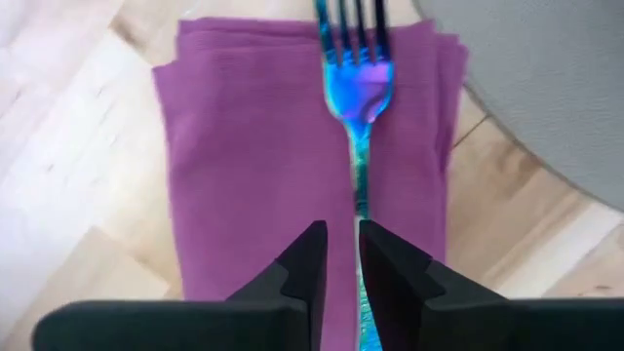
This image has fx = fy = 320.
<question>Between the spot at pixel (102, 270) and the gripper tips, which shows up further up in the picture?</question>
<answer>the gripper tips</answer>
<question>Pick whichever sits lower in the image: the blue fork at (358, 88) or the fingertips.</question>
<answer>the fingertips</answer>
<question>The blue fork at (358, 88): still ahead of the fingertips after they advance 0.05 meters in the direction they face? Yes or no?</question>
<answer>no</answer>
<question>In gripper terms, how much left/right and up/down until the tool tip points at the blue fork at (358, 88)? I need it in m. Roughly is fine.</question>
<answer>right 0.01 meters, up 0.05 meters</answer>
